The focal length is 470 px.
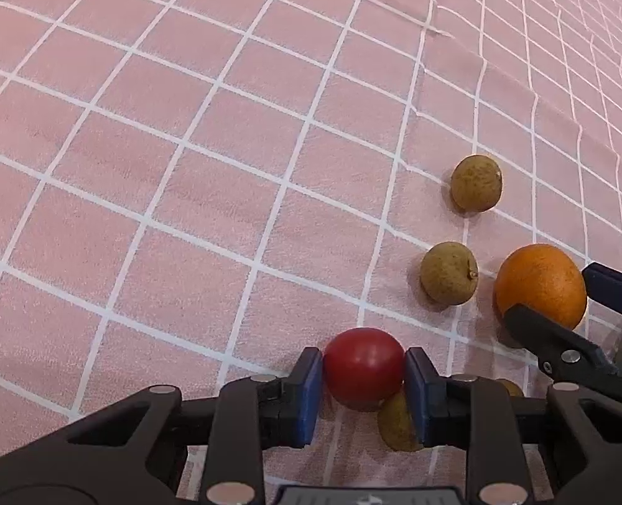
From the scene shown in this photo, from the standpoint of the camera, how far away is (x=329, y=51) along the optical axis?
0.234 m

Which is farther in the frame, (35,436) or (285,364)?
(285,364)

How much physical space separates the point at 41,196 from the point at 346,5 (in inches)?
7.95

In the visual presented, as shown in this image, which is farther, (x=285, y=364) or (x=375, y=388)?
(x=285, y=364)

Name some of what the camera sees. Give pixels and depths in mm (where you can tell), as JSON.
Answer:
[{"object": "longan", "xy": [398, 422]}, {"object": "red tomato", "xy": [364, 366], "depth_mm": 142}, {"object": "pink checked cloth", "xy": [180, 133], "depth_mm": 189}]

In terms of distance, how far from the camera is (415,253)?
20.7cm

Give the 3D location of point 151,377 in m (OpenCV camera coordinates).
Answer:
(-0.057, 0.043, 0.153)

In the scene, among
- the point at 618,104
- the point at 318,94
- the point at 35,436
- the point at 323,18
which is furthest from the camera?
the point at 618,104

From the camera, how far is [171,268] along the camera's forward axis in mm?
169

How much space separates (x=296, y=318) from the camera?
0.585 ft

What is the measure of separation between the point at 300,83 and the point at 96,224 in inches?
4.70

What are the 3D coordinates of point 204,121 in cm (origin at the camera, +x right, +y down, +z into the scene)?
(-4.8, -5.7, 19.5)

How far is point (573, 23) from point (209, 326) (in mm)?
449

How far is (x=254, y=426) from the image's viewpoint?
83mm

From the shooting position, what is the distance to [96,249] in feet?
0.529

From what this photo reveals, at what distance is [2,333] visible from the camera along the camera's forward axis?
139mm

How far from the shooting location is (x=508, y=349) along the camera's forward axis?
20.5cm

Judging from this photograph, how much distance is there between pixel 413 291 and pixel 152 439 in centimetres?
14.4
